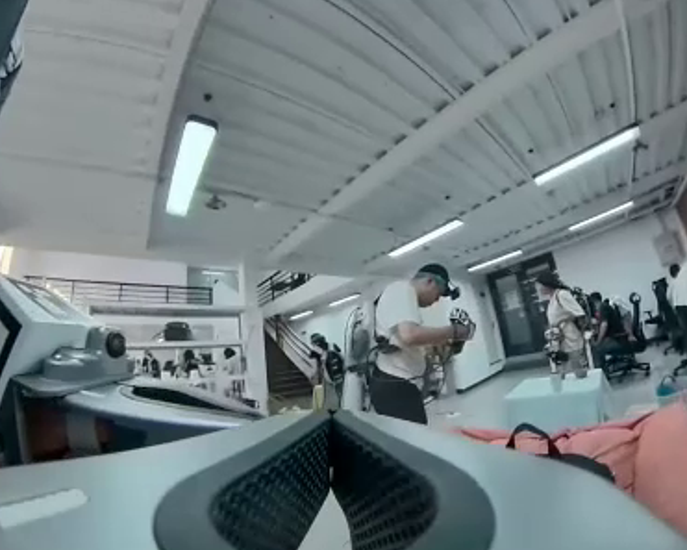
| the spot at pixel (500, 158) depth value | 9.4 feet |
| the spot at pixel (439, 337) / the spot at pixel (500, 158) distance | 8.5 feet |
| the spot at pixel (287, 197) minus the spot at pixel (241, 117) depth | 3.9 feet |
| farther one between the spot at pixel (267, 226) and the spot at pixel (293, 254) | The spot at pixel (293, 254) |
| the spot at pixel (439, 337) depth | 4.5 feet |
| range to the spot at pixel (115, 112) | 5.0 feet |
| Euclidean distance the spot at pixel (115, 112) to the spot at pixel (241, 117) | 3.2 feet |
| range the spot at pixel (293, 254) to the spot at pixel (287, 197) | 5.4 feet |
